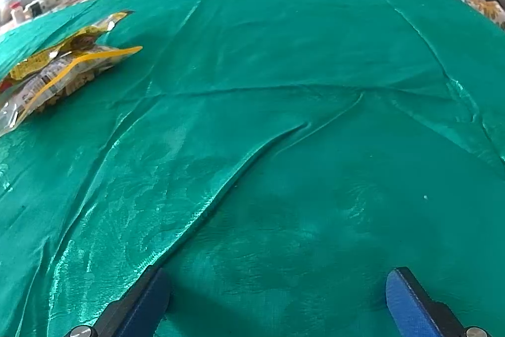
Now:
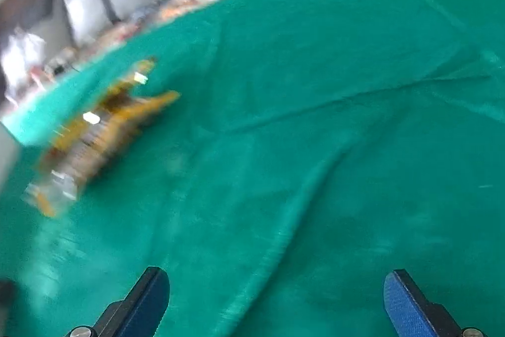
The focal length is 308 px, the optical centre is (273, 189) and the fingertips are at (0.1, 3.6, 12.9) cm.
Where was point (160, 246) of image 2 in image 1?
[86, 191]
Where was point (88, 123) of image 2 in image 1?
[48, 59]
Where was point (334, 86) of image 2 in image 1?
[295, 74]
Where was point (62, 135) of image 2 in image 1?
[20, 66]
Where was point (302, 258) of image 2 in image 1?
[221, 227]
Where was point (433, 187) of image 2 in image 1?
[371, 187]
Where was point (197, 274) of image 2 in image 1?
[115, 224]
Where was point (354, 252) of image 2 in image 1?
[278, 232]
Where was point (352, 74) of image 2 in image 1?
[316, 68]
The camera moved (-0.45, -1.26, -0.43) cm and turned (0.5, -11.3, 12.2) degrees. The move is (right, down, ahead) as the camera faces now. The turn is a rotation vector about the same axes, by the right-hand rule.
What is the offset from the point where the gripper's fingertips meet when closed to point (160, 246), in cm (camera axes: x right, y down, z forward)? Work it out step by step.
In image 1: (86, 191)
Lens distortion: noticeable, but triangulation still works here
Corrected for the turn = (86, 191) rotated by (-0.5, 11.3, -12.2) degrees = (165, 223)
Shift in y = 223 − 246 = -23 px
Pixels from centre = 223 − 189 = 34 px
Depth = (focal length × move down − pixels from centre × move ahead) / shift = (308 × (-1.26) − 34 × (-0.43)) / (-23) = (-388.08 − (-14.62)) / (-23) = -373.46 / (-23) = 16.2 cm
Right of the camera ≈ -6.3 cm
Down from the camera ≈ 3.2 cm
Offset = (right, down, depth) − fingertips = (-6.3, 3.2, 16.2) − (0.1, 3.6, 12.9) = (-6.4, -0.4, 3.3) cm
Would the fingertips close on that exact spot? no
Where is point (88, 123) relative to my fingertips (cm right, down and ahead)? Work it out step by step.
In image 1: (48, 59)
Lens distortion: too large to triangulate
Estimated depth ≈ 25.3 cm
Right of the camera ≈ -17.9 cm
Down from the camera ≈ -6.3 cm
Offset = (right, down, depth) − fingertips = (-17.9, -6.3, 25.3) − (0.1, 3.6, 12.9) = (-18.0, -9.9, 12.4) cm
Would the fingertips close on that exact spot? no
